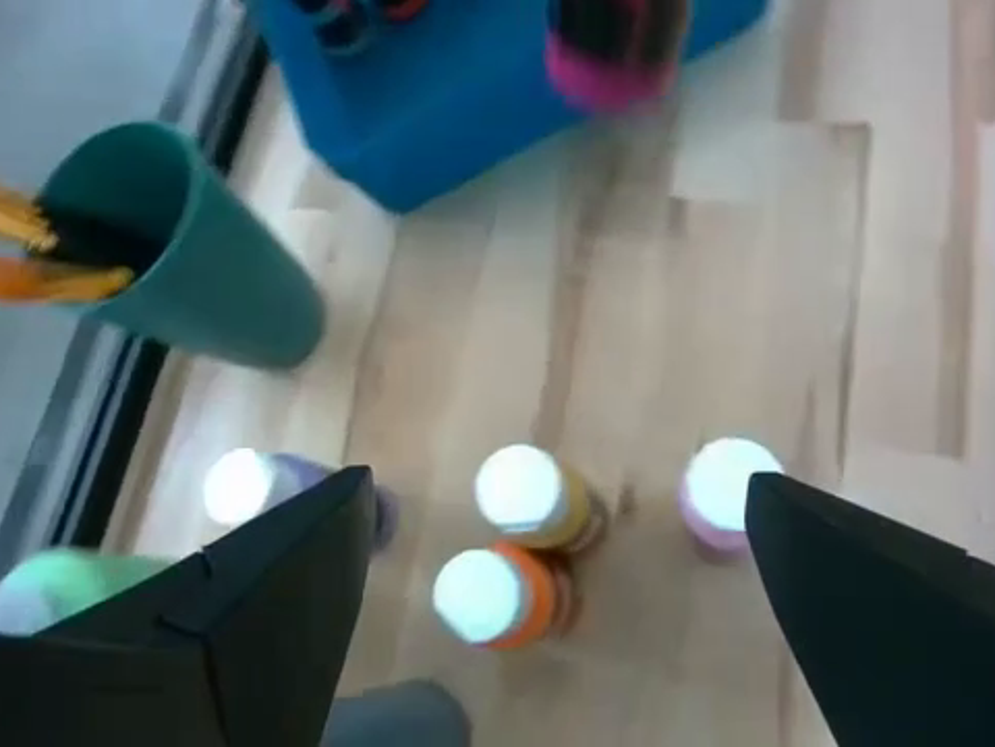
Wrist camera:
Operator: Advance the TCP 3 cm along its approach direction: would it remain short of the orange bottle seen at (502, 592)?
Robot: yes
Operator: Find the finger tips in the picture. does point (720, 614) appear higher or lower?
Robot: lower
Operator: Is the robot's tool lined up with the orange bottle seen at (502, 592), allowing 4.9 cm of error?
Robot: no
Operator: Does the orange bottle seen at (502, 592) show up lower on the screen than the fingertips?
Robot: yes
